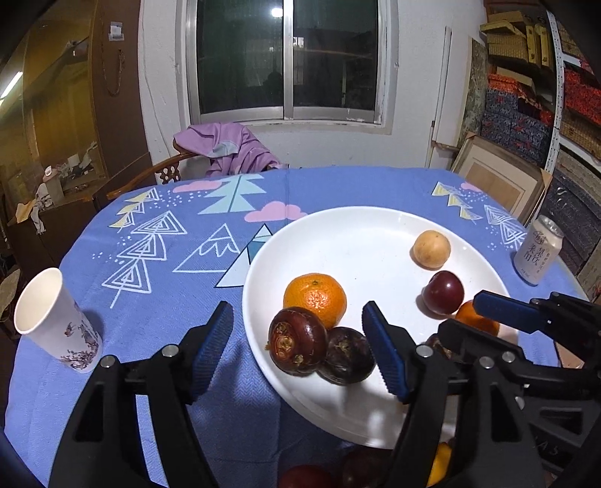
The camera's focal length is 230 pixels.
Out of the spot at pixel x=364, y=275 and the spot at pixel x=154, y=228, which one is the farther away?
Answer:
the spot at pixel x=154, y=228
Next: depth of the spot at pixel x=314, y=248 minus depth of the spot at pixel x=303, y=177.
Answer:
about -0.163 meters
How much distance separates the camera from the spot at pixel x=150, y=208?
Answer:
about 0.345 meters
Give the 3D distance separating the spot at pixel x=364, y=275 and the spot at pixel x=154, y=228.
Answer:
about 0.298 meters
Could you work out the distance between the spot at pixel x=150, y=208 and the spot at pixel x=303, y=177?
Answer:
about 0.282 meters
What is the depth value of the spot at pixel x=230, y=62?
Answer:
about 0.935 meters
